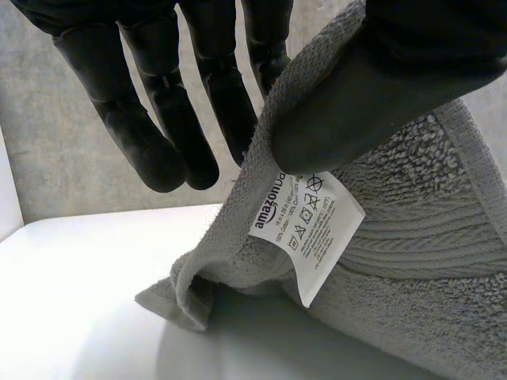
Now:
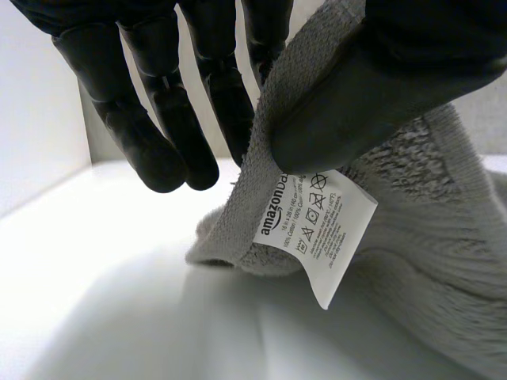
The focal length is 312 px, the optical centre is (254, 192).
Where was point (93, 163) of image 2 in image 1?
[25, 222]
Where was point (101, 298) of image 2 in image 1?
out of view
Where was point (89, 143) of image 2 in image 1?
[20, 202]
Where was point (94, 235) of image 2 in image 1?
[13, 319]
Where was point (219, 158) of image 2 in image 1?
[157, 208]
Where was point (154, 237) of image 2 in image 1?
[76, 314]
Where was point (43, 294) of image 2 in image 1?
out of view
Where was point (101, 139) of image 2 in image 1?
[34, 197]
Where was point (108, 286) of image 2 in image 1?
out of view
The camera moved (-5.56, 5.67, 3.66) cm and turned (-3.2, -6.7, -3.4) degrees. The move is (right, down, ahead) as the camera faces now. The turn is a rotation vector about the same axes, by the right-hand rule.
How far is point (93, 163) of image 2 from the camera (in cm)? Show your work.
Same point in image 1: (25, 222)
Lens distortion: small
Without the rotation = (25, 222) rotated by (3.2, 6.7, 3.4) degrees = (77, 191)
Parallax in y = 191 - 163 = 28 px
Pixels from centre = 191 - 192 = -1 px
Depth = (focal length * move down - pixels from centre * move ahead) / parallax = (312 * 5.67 - (-1) * 3.66) / 28 = (1769.04 - (-3.66)) / 28 = 1772.7 / 28 = 63.3 cm
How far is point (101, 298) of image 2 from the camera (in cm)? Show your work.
Same point in image 1: out of view, so can't triangulate
Depth ≈ 23.7 cm
